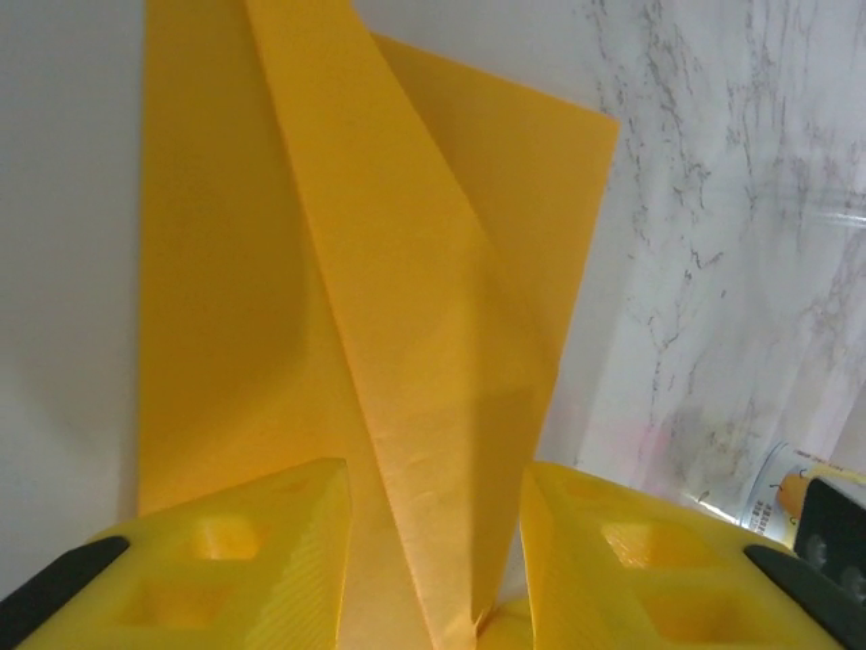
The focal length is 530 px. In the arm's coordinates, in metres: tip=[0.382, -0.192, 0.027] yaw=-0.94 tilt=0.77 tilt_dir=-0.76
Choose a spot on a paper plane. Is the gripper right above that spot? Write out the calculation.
Paper plane: at (407, 271)
Going straight down, the gripper lands at: (385, 450)
Offset right in the picture ≈ 0.007 m
Offset up in the picture ≈ 0.036 m
Picture right, in the arm's axes = (cos(yaw), sin(yaw)) = (cos(-0.94), sin(-0.94)) = (0.590, -0.808)
Picture up, in the arm's axes = (-sin(yaw), cos(yaw)) = (0.808, 0.590)
Move = offset right × picture right + offset up × picture up = 0.007 × (0.590, -0.808) + 0.036 × (0.808, 0.590) = (0.033, 0.016) m
Goal = tip + move = (0.382, -0.192) + (0.033, 0.016) = (0.415, -0.176) m
Length of the move = √(0.033² + 0.016²) = 0.037 m
Lined up (within 0.02 m)? 0.037 ≥ 0.02, so no
